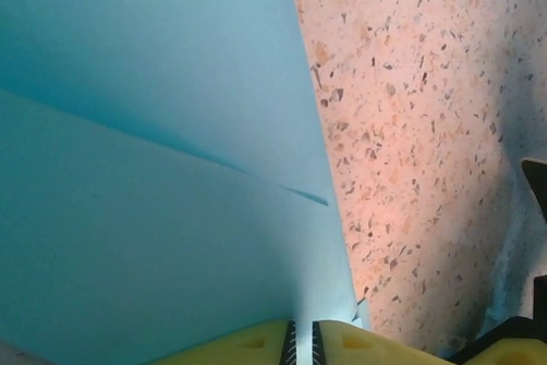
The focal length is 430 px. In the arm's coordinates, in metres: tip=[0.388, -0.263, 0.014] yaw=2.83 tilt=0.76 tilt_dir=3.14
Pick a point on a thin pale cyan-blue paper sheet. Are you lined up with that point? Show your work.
Thin pale cyan-blue paper sheet: pixel (143, 222)
Spot straight below the gripper: (298, 335)
Offset right in the picture ~ -0.031 m
Offset up in the picture ~ 0.035 m
Picture right, in the arm's axes = (cos(yaw), sin(yaw)) = (cos(2.83), sin(2.83)) = (-0.952, 0.307)
Picture up, in the arm's axes = (-sin(yaw), cos(yaw)) = (-0.307, -0.952)
Move = offset right * picture right + offset up * picture up = -0.031 * (-0.952, 0.307) + 0.035 * (-0.307, -0.952) = (0.019, -0.043) m
Goal = tip + move = (0.388, -0.263) + (0.019, -0.043) = (0.407, -0.306) m
Distance to move = sqrt(0.019**2 + (-0.043)**2) = 0.047 m
Lined up (within 0.02 m)? 0.047 >= 0.02, so no
